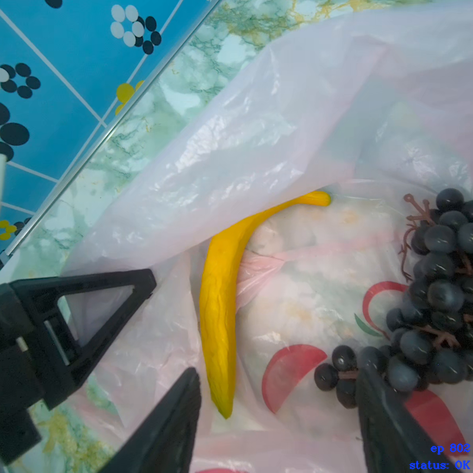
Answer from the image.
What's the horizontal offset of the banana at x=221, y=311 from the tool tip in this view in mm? For the banana at x=221, y=311: 40 millimetres to the left.
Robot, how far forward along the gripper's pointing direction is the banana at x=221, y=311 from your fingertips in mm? Close to 99 millimetres.
